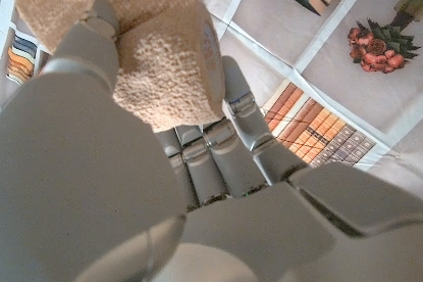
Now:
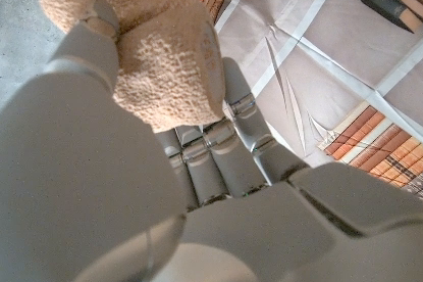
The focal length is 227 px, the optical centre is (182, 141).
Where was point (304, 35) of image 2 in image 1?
[232, 19]
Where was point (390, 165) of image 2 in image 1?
[310, 134]
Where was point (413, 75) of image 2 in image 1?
[321, 53]
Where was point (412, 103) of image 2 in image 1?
[322, 78]
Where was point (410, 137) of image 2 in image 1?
[323, 108]
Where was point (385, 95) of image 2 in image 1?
[302, 72]
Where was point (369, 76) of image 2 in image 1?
[288, 55]
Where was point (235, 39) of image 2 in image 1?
hidden
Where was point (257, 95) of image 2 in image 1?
hidden
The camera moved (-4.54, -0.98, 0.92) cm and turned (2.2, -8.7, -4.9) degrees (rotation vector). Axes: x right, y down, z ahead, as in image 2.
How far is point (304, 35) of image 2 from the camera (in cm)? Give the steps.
Same point in image 1: (232, 19)
Lens distortion: small, but non-square pixels can throw off triangulation
Estimated depth ≈ 43.4 cm
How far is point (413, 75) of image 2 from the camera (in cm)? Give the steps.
Same point in image 1: (321, 53)
Lens distortion: small, but non-square pixels can throw off triangulation
Estimated depth ≈ 35.6 cm
